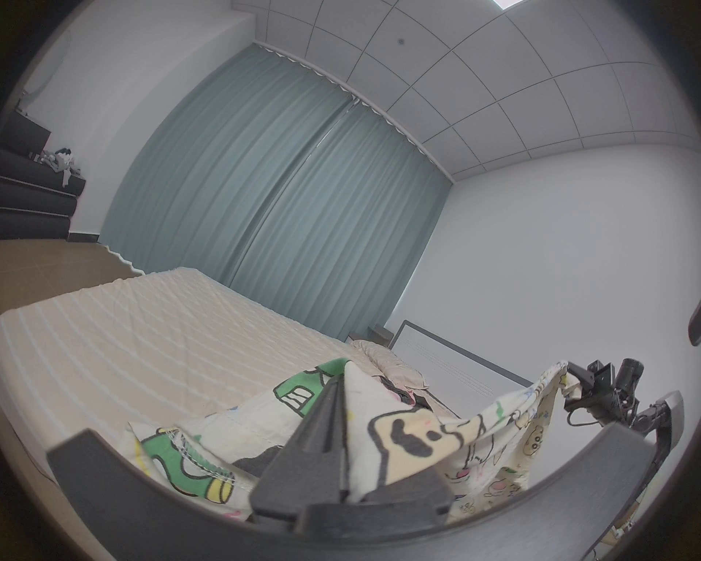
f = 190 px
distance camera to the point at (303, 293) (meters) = 1.84
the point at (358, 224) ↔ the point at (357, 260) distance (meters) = 0.39
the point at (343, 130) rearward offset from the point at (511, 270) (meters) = 0.53
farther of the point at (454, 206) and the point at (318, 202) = point at (454, 206)
